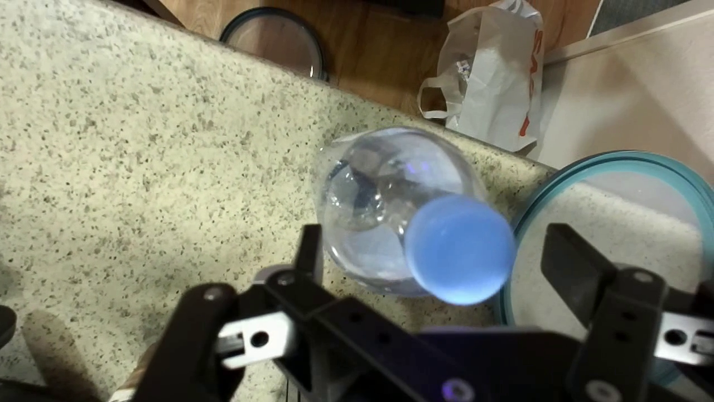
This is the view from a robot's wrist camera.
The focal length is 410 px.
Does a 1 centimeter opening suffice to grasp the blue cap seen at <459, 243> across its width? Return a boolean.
False

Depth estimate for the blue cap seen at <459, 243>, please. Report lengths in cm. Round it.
12

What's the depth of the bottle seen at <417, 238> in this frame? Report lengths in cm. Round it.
13

